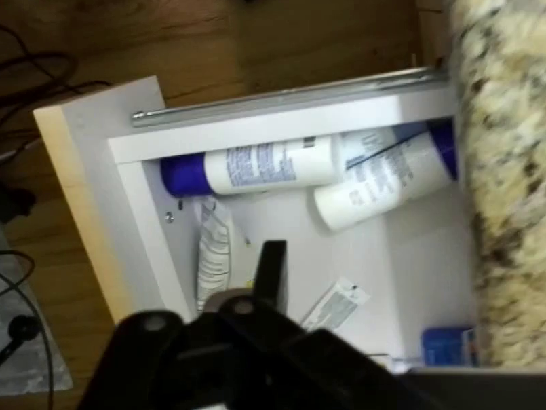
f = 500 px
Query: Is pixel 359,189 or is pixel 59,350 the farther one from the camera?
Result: pixel 59,350
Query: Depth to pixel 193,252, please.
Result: 12.7 inches
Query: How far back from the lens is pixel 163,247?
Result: 11.5 inches
